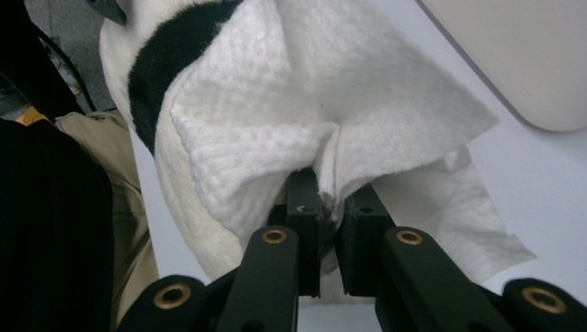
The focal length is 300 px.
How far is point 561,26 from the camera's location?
201mm

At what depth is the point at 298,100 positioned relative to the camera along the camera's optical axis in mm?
89

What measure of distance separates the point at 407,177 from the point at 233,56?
0.228 feet

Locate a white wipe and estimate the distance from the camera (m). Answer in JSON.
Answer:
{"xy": [291, 104], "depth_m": 0.089}

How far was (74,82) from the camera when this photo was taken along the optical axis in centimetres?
117.0

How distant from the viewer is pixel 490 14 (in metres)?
0.247

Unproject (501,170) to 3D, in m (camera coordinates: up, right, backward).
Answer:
(-0.004, 0.170, -0.243)

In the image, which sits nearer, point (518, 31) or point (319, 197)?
point (319, 197)

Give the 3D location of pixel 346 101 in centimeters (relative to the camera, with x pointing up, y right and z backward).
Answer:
(1.9, 1.6, -8.9)

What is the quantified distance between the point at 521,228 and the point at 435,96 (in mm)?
200

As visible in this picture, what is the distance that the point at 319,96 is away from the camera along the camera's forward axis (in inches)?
3.48

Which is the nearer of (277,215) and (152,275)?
(277,215)

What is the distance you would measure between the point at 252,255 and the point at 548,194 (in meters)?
0.267

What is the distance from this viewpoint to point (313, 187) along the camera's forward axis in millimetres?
90

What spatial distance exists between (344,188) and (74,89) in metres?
1.430

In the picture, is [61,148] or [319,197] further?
[61,148]

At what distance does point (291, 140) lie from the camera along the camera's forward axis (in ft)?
0.294

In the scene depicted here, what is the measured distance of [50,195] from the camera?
1.014ft
